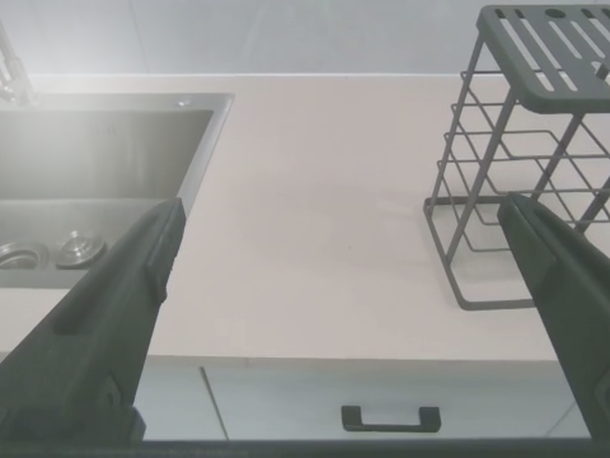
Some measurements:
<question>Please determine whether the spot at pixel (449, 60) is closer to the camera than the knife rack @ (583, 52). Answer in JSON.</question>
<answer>{"answer": false}</answer>
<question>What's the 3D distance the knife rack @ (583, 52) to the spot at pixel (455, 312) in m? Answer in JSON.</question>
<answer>{"answer_m": 0.216}</answer>
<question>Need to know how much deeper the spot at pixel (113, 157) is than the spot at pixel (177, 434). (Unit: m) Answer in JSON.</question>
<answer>{"answer_m": 0.230}</answer>
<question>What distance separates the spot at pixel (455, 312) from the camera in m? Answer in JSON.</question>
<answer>{"answer_m": 0.357}</answer>
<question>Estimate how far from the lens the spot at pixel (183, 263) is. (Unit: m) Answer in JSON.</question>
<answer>{"answer_m": 0.403}</answer>
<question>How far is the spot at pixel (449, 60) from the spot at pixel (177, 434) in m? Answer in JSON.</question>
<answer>{"answer_m": 0.725}</answer>
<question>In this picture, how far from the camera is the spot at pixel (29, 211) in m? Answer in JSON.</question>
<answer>{"answer_m": 0.706}</answer>
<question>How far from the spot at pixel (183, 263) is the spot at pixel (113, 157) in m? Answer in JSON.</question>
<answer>{"answer_m": 0.374}</answer>
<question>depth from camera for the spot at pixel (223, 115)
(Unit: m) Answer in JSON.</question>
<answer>{"answer_m": 0.628}</answer>
